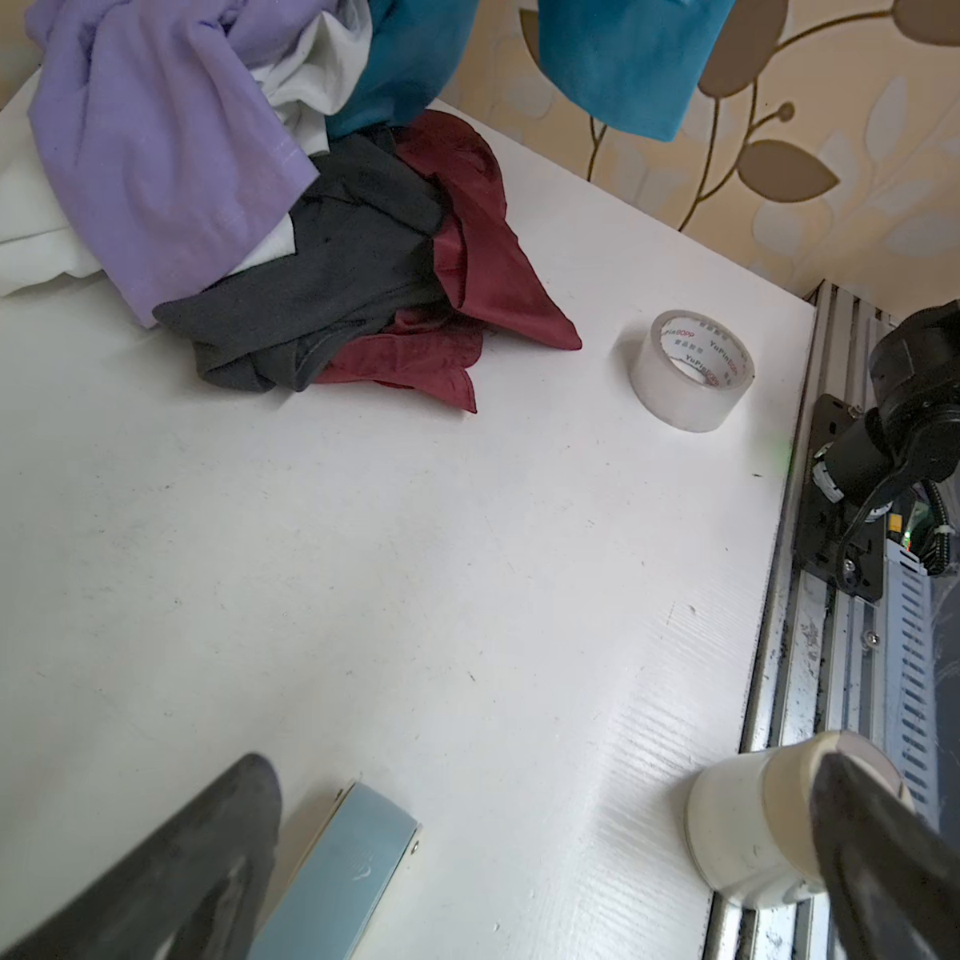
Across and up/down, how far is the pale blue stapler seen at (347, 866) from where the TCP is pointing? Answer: Correction is 3.1 in to the left and 5.3 in down.
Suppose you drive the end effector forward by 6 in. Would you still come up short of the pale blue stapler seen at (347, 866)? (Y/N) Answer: N.
